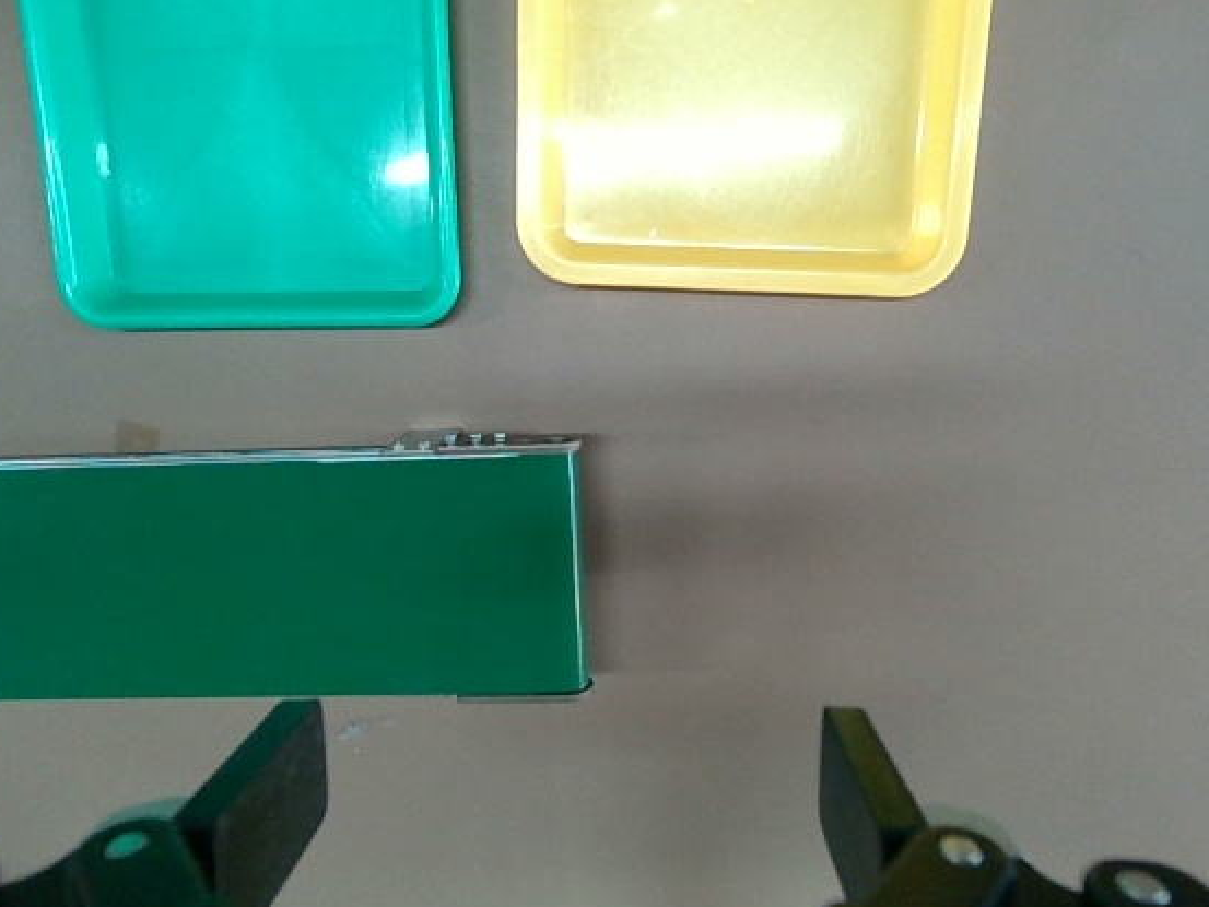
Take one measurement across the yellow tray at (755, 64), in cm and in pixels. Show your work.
True span ≈ 26.3 cm
Opposite edges: (521, 89), (980, 94)
Span in pixels = sqrt((980 - 521)^2 + (94 - 89)^2) = 459 px
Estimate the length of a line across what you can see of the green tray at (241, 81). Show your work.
True span ≈ 25.0 cm
Opposite edges: (35, 110), (448, 107)
Span in pixels = sqrt((448 - 35)^2 + (110 - 107)^2) = 413 px
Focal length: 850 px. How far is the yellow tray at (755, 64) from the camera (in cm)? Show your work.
Distance = focal length * true span / span in pixels = 850 * 26.3 / 459 = 48.7 cm
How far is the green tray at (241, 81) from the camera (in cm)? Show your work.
Distance = focal length * true span / span in pixels = 850 * 25.0 / 413 = 51.5 cm
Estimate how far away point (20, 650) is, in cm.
51.7
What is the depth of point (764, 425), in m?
0.547
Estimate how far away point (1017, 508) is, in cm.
55.2
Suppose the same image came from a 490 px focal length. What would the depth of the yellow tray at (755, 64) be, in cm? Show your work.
Distance = focal length * true span / span in pixels = 490 * 26.3 / 459 = 28.1 cm
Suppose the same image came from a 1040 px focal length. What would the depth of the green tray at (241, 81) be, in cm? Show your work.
Distance = focal length * true span / span in pixels = 1040 * 25.0 / 413 = 63.0 cm
